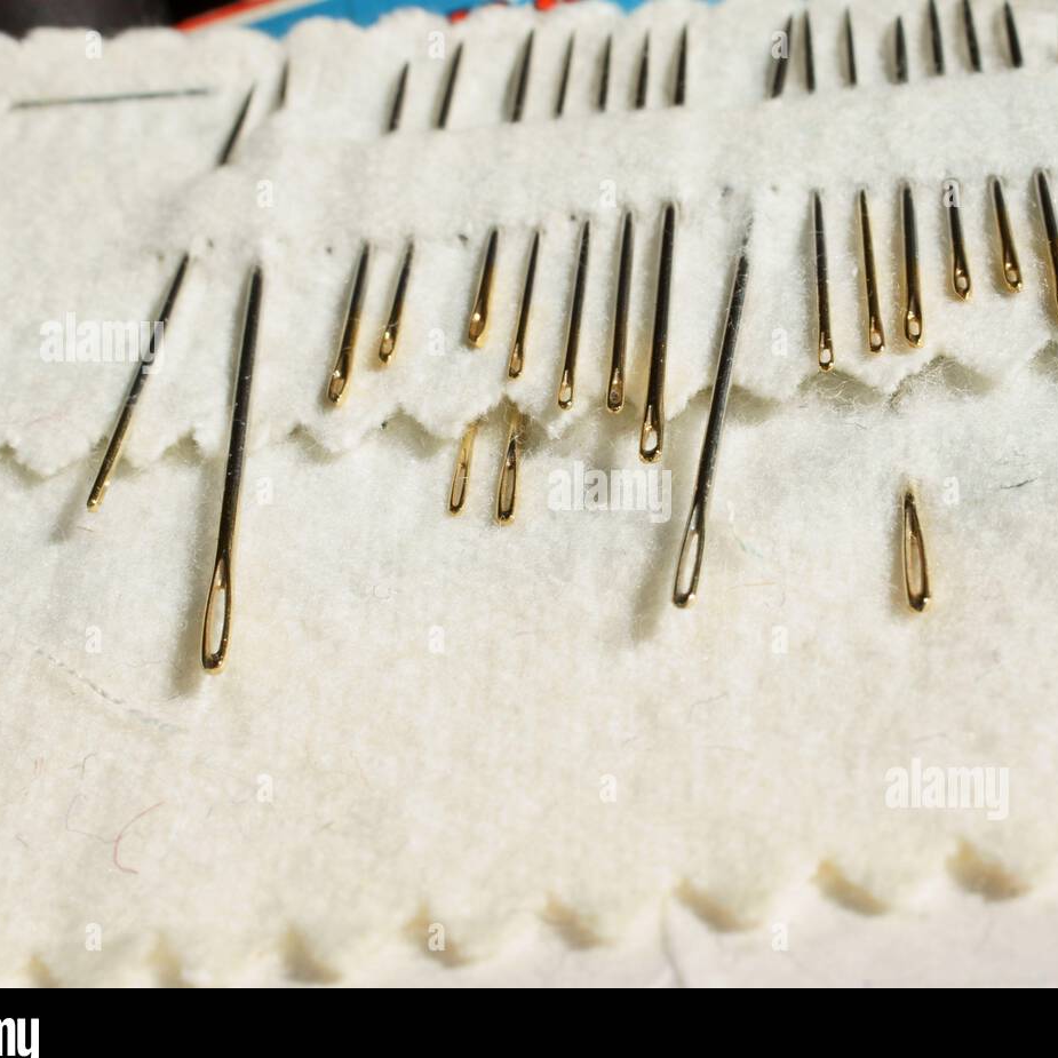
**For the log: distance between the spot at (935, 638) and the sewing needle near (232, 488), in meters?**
Approximately 0.04 meters

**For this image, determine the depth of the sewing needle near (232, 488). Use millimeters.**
Approximately 99 millimeters

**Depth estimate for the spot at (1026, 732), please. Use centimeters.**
Approximately 9 centimeters

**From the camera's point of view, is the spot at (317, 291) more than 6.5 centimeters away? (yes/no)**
Yes

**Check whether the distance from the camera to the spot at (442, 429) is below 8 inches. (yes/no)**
Yes

